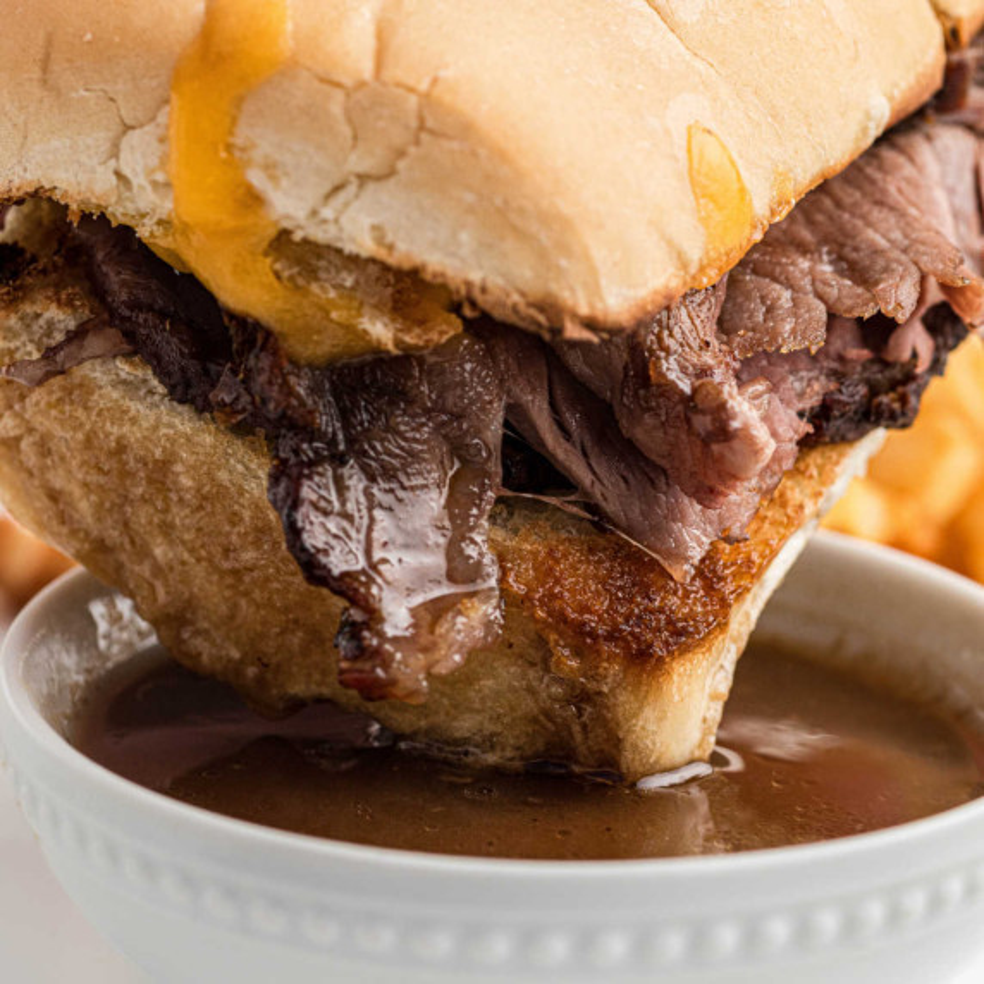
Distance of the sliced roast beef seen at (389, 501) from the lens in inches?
9.5 in
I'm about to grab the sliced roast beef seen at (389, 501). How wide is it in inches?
1.0 in
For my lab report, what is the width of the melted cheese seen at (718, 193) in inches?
0.2 in
